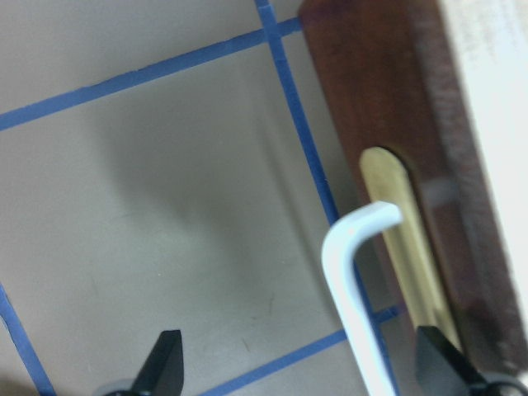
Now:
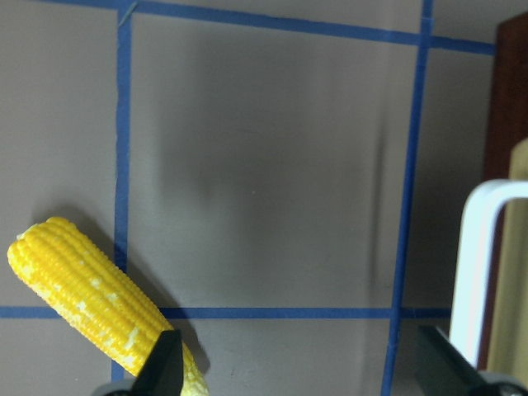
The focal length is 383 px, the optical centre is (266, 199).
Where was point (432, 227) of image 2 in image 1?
hidden
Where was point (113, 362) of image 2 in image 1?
out of view
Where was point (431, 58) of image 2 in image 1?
[288, 47]
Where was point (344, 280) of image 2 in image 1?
[302, 317]
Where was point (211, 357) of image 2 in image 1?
out of view
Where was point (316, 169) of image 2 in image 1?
[217, 220]
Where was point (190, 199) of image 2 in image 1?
[96, 312]
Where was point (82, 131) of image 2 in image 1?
out of view
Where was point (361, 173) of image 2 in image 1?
[268, 201]
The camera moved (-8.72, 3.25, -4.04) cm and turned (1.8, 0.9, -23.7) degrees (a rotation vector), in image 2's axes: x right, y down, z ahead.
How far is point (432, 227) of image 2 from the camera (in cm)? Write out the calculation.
Same point in image 1: hidden, so can't triangulate
Depth ~ 34.6 cm
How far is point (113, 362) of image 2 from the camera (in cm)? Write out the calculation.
Same point in image 1: out of view, so can't triangulate
Depth ~ 31.7 cm
